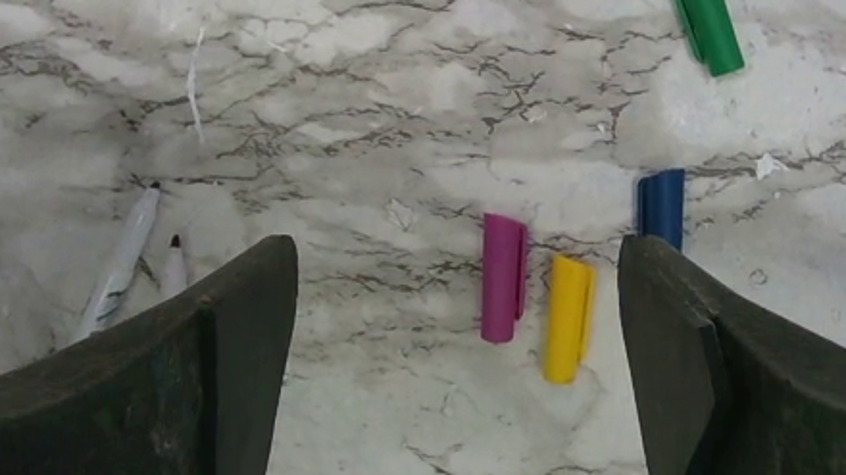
(1) Scanning the photo from the right edge inward, does the purple cap @ <502, 231> show up earlier than the whitish pen @ <118, 274>? Return JSON.
Solution: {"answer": "yes"}
(2) A sideways reach starts at the whitish pen @ <118, 274> and ends at the yellow cap @ <572, 299>. Which image direction is that, left or right? Return JSON.
Solution: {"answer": "right"}
